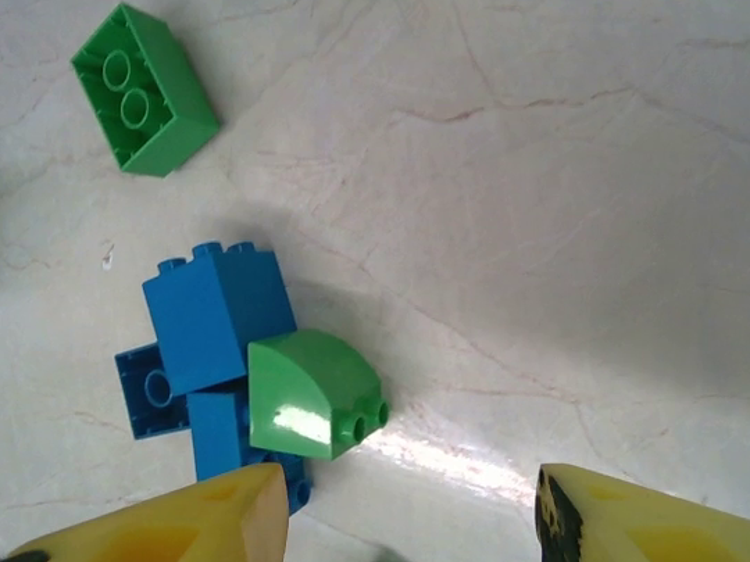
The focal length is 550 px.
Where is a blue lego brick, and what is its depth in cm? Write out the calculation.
Location: (211, 304)
Endpoints: (200, 244), (239, 378)
Size in the image = √((239 - 200)² + (378 - 244)²) = 140 px
Actual size ≈ 4.4 cm
Depth = focal length · actual size / size in the image = 550 · 4.4 / 140 = 17.3 cm
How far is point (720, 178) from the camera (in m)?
0.136
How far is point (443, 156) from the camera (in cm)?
16.5
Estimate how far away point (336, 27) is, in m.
0.176
